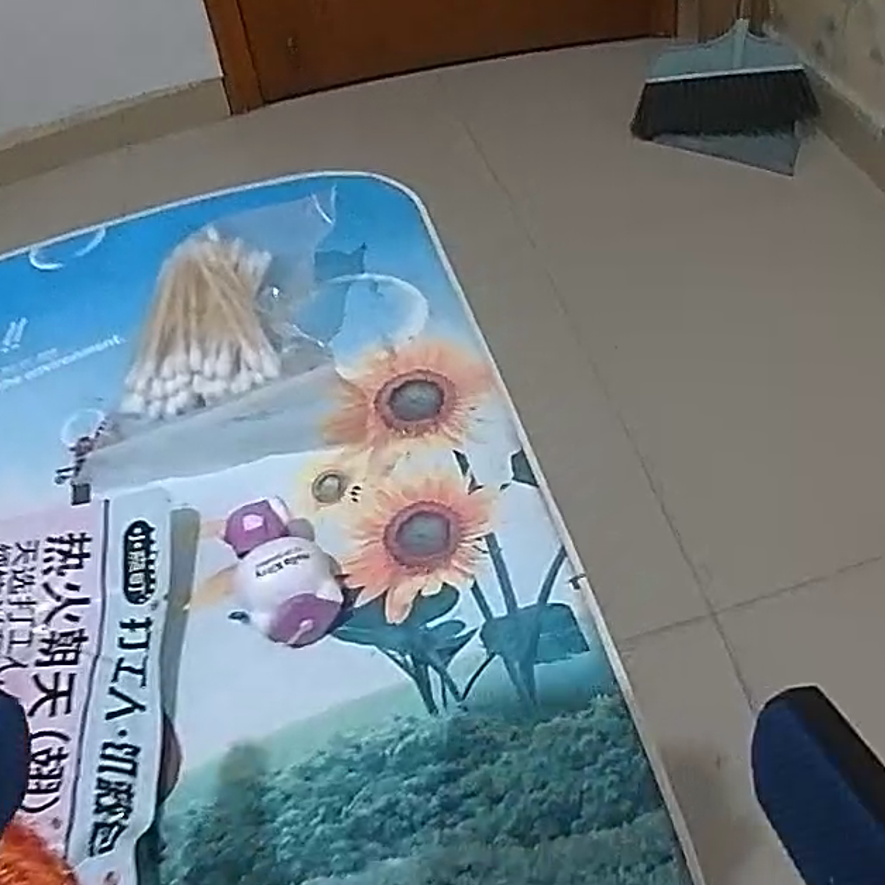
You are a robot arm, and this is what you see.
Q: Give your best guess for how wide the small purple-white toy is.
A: ~2.2 cm.
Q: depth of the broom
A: ~120.2 cm.
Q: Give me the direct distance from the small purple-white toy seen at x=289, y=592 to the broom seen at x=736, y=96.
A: ~129.0 cm.
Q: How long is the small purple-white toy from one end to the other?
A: ~3.6 cm.
